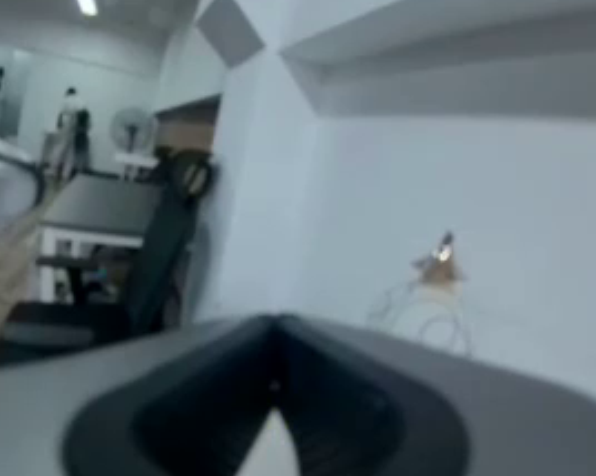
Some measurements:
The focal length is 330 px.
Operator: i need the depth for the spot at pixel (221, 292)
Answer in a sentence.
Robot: That's 0.935 meters.
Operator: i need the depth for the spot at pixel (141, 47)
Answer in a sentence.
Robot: That's 5.269 meters.
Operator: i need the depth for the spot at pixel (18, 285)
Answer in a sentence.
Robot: That's 1.851 meters.
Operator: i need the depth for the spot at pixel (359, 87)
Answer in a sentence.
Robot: That's 0.732 meters.
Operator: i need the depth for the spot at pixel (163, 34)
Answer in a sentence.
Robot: That's 5.343 meters.
